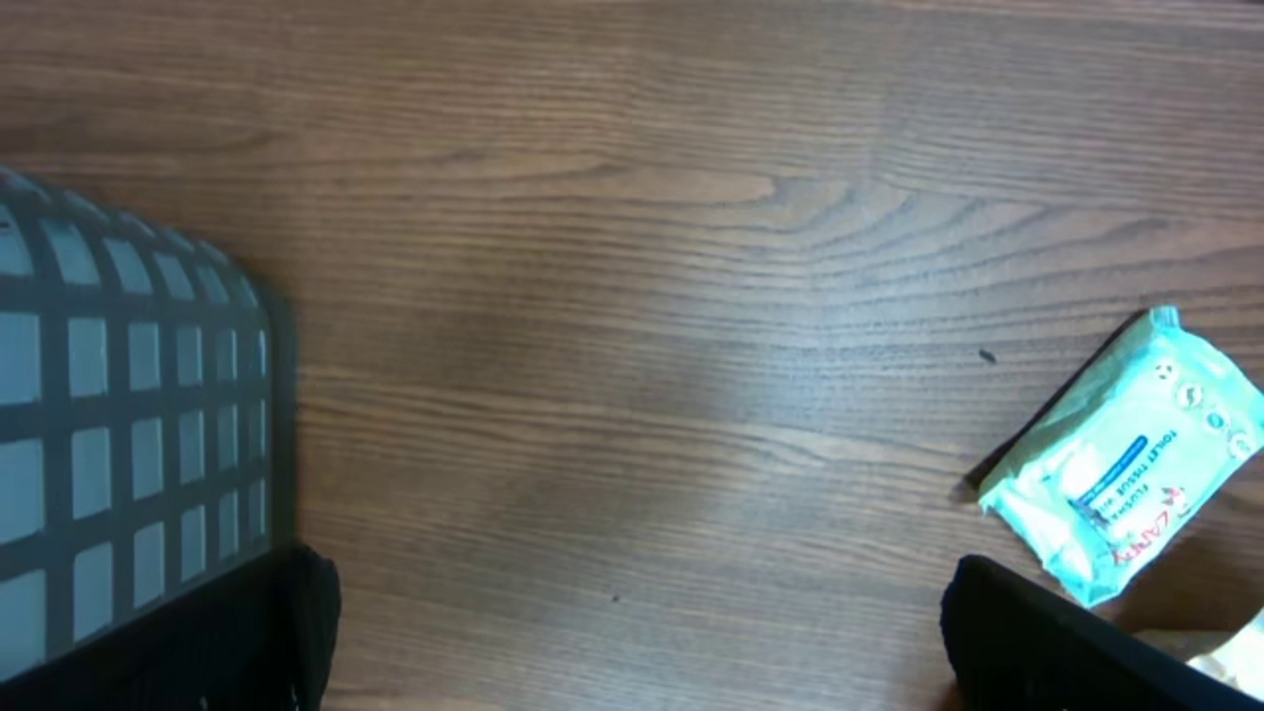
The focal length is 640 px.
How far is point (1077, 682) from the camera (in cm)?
6.8
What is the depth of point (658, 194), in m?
0.321
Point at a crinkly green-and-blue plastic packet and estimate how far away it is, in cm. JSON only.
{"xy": [1120, 463], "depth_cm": 28.0}
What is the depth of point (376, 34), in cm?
33.1
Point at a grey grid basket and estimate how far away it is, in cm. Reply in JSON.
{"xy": [133, 315], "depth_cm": 21.2}
